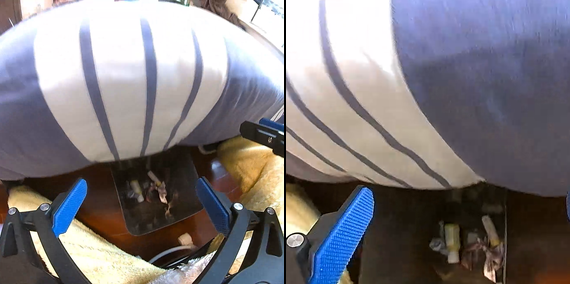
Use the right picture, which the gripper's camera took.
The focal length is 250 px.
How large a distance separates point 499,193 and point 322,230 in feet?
1.530

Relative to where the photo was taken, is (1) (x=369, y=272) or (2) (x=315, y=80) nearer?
(2) (x=315, y=80)

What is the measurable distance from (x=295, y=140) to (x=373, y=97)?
13.4cm

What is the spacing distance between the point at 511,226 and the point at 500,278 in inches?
4.35

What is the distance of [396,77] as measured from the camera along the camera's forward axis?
0.434ft

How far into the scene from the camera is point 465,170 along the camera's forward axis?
0.789 feet

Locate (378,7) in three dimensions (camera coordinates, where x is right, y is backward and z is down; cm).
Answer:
(-2.8, -11.7, -6.8)

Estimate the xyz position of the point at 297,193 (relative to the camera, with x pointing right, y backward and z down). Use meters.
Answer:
(-0.346, -0.599, 0.138)

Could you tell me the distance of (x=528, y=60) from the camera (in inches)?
4.07

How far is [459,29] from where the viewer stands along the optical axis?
0.107m

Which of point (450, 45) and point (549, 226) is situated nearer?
point (450, 45)

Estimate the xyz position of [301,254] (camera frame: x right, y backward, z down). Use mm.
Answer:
(-43, -71, 37)

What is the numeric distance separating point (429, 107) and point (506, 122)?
0.144ft

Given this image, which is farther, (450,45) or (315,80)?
(315,80)

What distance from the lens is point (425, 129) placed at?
0.166 meters

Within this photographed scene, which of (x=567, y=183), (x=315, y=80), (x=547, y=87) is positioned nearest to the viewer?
(x=547, y=87)

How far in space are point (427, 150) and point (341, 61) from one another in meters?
0.096

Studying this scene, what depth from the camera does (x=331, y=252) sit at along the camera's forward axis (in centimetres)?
7.9

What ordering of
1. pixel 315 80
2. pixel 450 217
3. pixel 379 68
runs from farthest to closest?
pixel 450 217 → pixel 315 80 → pixel 379 68

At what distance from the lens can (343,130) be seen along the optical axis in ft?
0.639

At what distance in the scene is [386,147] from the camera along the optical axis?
0.209m

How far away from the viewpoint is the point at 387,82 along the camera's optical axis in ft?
0.447

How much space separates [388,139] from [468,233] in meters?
0.372
